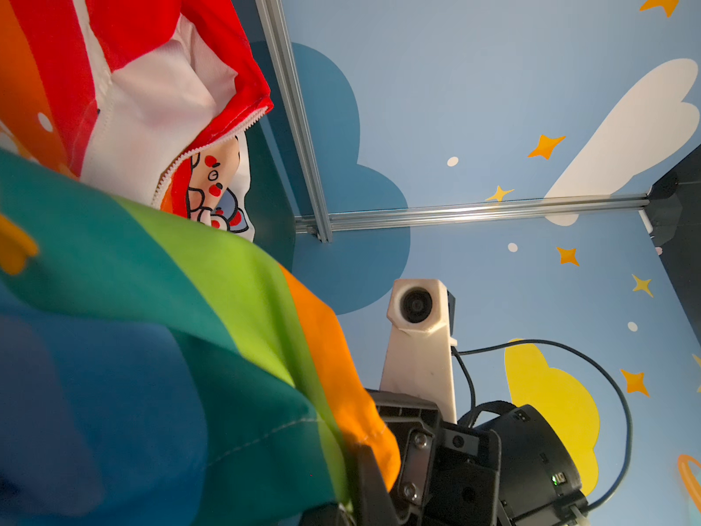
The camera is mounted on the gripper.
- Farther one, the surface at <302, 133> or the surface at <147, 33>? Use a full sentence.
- Of the surface at <302, 133> and the surface at <147, 33>, the one farther from the camera is the surface at <302, 133>.
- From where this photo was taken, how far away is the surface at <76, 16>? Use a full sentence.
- From the look of it, the surface at <76, 16> is 173 mm from the camera.
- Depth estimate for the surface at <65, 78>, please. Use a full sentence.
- The estimated depth of the surface at <65, 78> from the camera is 165 mm.
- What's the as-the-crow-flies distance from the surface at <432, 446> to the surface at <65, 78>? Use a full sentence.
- The segment joining the surface at <432, 446> and the surface at <65, 78> has a length of 262 mm.
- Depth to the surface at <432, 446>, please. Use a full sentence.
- The estimated depth of the surface at <432, 446> from the camera is 137 mm.
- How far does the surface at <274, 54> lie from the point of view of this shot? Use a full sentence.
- The estimated depth of the surface at <274, 54> from the camera is 443 mm.
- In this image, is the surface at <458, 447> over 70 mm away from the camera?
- Yes
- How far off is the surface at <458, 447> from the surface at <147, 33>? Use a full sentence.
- The distance from the surface at <147, 33> to the surface at <458, 447> is 326 mm.
